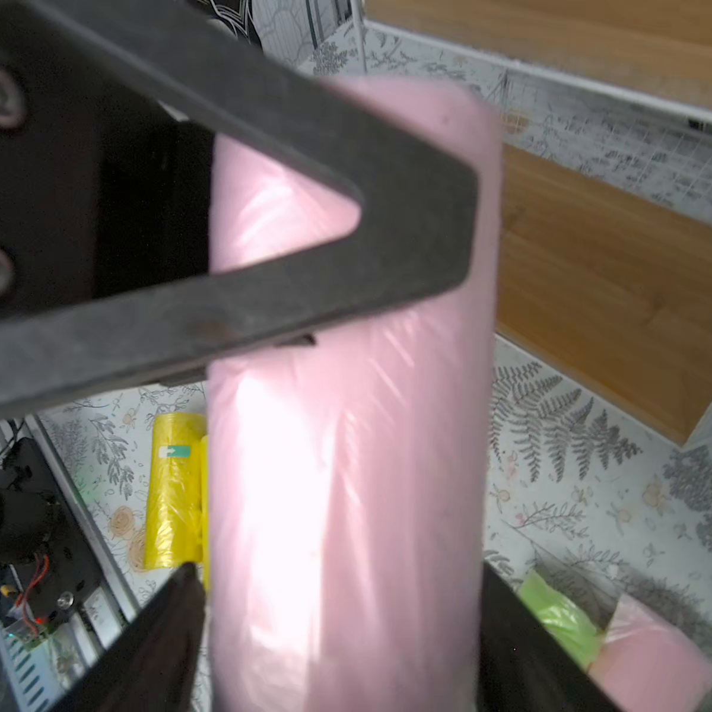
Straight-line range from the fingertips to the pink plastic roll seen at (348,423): 5 centimeters.
